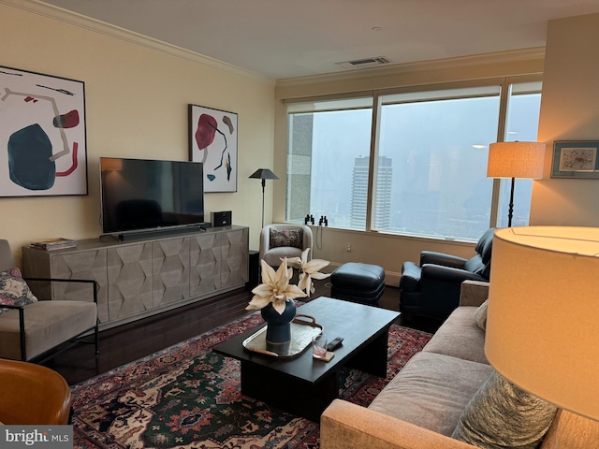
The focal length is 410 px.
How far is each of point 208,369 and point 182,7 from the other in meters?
2.90

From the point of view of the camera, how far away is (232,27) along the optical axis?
3885 mm

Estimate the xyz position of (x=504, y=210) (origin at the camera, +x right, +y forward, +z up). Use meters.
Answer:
(2.30, 4.64, 0.16)

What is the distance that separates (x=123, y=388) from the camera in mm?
2674

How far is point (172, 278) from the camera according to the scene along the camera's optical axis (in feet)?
13.9

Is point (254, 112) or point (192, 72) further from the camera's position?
point (254, 112)

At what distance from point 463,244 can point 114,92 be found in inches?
163

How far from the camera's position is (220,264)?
15.6ft

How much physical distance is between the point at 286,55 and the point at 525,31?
7.94ft

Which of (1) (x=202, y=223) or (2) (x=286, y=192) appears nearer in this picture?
(1) (x=202, y=223)

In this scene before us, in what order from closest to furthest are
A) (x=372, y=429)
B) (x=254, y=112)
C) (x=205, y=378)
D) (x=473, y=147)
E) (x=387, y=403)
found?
(x=372, y=429) → (x=387, y=403) → (x=205, y=378) → (x=473, y=147) → (x=254, y=112)

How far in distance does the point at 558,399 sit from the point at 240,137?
528 cm

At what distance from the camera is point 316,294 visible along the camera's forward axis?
4961 mm

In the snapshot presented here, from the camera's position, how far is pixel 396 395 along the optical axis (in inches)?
74.1

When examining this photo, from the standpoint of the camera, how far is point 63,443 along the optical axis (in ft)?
4.47

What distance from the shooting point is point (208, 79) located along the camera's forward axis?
5.05m

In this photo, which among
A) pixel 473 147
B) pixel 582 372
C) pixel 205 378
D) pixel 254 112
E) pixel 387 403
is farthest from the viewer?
pixel 254 112

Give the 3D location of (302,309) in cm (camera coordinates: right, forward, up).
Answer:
(2, 311, -64)

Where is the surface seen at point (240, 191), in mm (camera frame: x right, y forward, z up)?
(-820, 5695, 458)

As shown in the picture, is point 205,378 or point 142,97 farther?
point 142,97

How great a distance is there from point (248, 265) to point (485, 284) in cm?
284

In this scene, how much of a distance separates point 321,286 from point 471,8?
3378mm

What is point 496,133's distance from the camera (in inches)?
183
